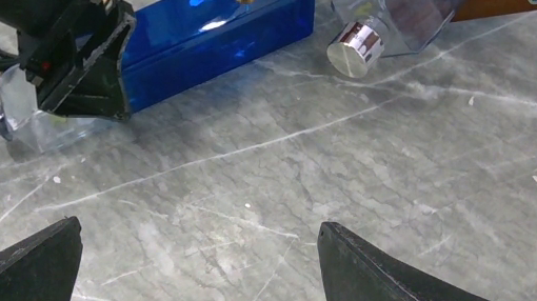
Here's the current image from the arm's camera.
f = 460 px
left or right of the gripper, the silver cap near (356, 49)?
Hmm, right.
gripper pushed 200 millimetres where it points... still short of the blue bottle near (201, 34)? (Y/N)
Y
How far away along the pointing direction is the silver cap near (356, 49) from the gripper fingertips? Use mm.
183 millimetres ahead.
